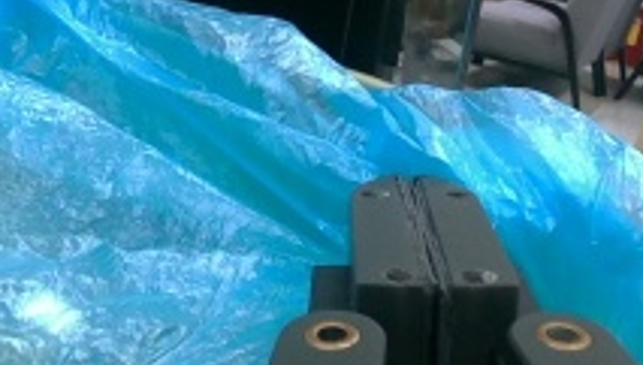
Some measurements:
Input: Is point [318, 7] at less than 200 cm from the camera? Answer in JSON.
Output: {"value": true}
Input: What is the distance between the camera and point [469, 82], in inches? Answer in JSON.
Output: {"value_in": 134.8}
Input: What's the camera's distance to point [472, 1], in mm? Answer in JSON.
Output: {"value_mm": 1918}
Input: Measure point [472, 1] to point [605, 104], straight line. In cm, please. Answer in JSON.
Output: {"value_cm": 187.2}
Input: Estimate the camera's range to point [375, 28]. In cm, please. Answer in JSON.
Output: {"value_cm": 147.2}
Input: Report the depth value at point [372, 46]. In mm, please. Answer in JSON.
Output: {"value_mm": 1492}
